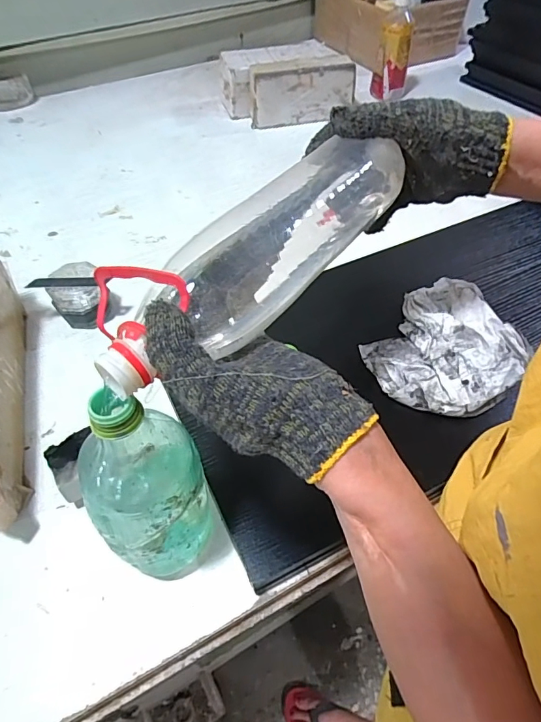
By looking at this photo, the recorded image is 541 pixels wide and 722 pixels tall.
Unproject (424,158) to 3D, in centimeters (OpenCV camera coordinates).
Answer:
(12.2, -16.0, 35.6)

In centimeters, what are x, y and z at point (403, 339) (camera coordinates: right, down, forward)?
(15.4, -2.5, 52.1)

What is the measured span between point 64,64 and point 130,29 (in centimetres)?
17.1

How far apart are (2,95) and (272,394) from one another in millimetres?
1190

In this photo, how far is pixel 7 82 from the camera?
3.344 ft

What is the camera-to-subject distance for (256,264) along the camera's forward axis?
33.4 cm

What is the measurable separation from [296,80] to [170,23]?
17.29 inches

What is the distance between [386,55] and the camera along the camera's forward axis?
90.1 centimetres

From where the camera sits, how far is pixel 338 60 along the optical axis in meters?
0.848

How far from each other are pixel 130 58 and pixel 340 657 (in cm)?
154.3

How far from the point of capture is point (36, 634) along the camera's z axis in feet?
1.208

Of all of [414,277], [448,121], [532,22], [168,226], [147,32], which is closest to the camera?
[448,121]

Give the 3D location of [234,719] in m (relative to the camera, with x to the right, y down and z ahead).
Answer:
(-0.083, 0.829, 1.035)

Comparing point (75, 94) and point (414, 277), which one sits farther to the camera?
point (75, 94)

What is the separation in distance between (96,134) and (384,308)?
0.744 metres

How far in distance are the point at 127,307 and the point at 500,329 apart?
0.457 m

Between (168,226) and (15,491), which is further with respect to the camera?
(168,226)

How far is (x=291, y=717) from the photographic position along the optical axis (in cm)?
101.3

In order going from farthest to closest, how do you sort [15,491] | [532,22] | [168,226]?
[532,22] > [168,226] > [15,491]

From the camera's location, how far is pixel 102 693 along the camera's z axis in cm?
34.1

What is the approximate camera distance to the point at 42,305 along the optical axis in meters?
0.607

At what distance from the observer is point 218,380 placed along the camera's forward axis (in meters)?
0.223

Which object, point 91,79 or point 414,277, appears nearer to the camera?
point 414,277
